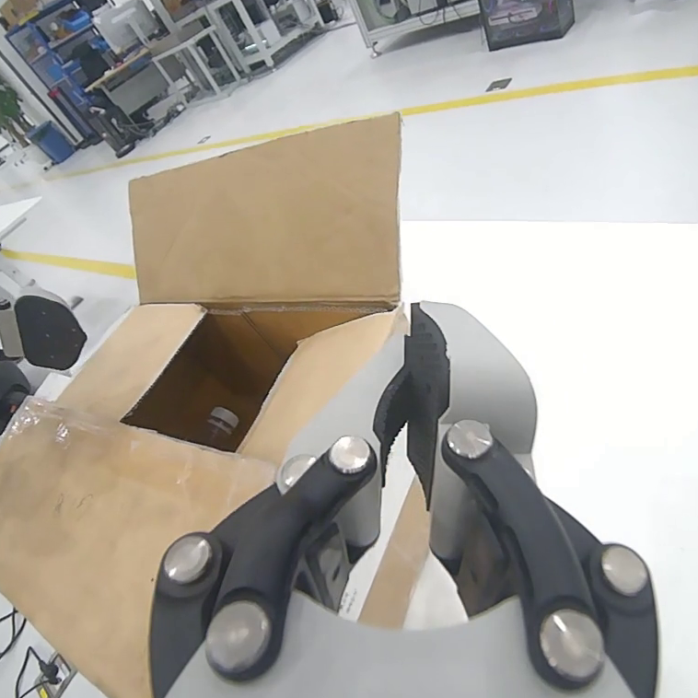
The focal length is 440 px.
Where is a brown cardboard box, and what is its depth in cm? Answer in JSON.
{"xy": [266, 254], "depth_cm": 32.7}
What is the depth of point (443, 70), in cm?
272.6
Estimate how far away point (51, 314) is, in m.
0.290
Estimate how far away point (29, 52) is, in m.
4.443
